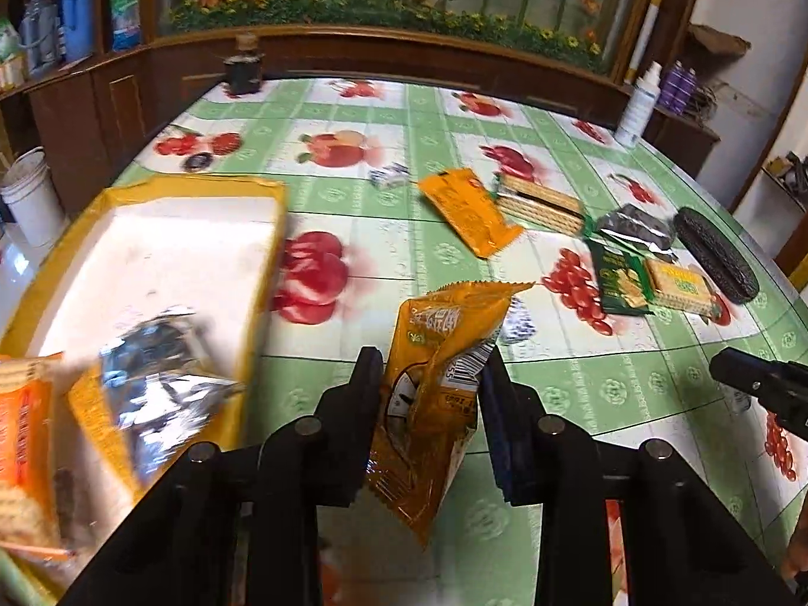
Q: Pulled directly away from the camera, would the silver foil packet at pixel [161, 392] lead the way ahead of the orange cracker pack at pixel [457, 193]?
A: no
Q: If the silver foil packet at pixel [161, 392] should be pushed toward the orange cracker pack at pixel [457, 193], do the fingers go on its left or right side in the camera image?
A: left
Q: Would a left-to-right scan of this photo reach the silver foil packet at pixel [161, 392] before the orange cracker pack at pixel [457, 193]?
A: yes
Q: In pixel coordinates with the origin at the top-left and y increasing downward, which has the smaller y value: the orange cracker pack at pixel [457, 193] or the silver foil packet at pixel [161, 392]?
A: the orange cracker pack
